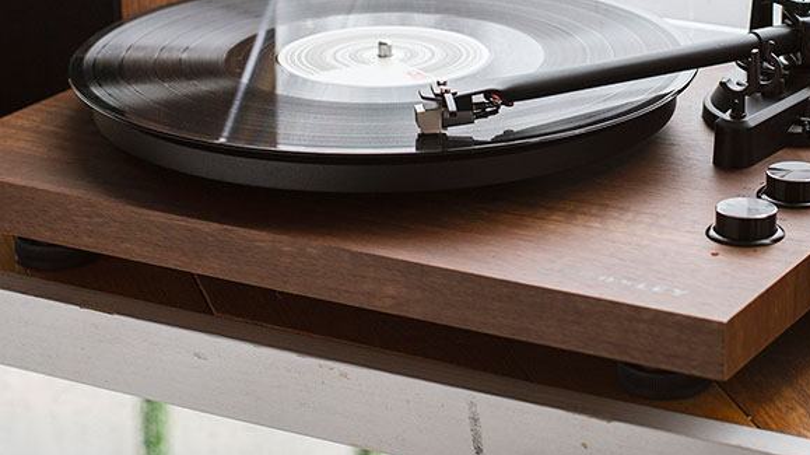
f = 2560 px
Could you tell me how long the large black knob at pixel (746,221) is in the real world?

33mm

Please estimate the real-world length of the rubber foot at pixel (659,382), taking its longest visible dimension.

39mm

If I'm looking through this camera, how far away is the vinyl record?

1290mm

